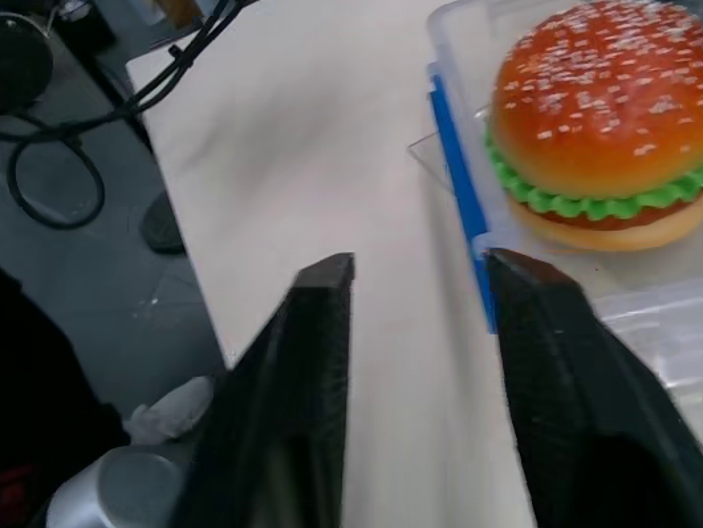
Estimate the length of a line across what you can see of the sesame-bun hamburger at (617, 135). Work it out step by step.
True span ≈ 10.8 cm
Edges: (584, 4), (647, 247)
Span in the image = sqrt((647 - 584)^2 + (247 - 4)^2) = 251 px
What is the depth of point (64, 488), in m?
0.328
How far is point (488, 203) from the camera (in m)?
0.196
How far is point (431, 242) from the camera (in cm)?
29.5
